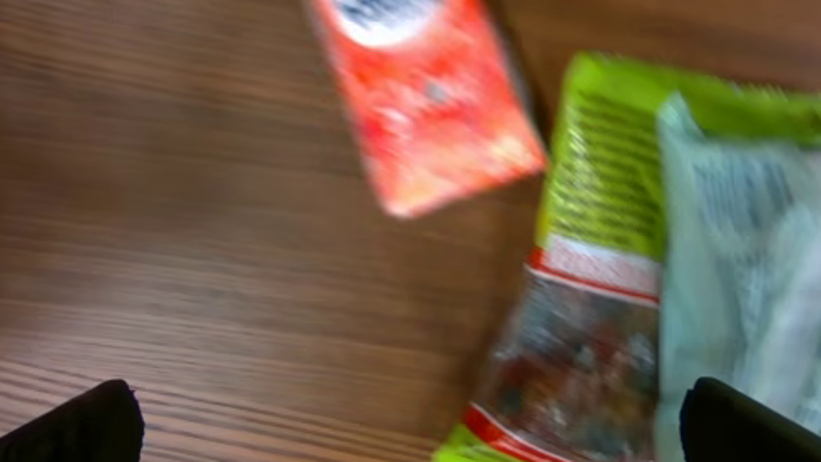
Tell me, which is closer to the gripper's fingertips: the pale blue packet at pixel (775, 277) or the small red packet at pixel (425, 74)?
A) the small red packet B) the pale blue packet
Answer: A) the small red packet
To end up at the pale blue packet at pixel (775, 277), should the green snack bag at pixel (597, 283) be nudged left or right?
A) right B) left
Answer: A) right
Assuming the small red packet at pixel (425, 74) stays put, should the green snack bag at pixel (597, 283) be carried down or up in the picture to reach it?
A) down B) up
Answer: B) up
